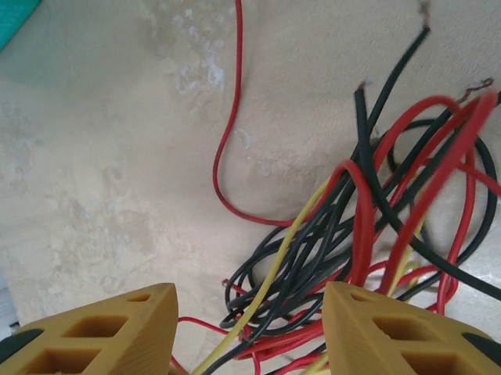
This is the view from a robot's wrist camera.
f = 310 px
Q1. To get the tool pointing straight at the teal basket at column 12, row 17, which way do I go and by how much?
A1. 21.9 cm to the left, 8.4 cm up

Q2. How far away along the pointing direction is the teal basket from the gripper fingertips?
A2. about 24.8 cm

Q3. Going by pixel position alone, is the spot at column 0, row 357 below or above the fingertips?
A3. below

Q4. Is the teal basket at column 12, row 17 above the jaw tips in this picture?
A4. yes

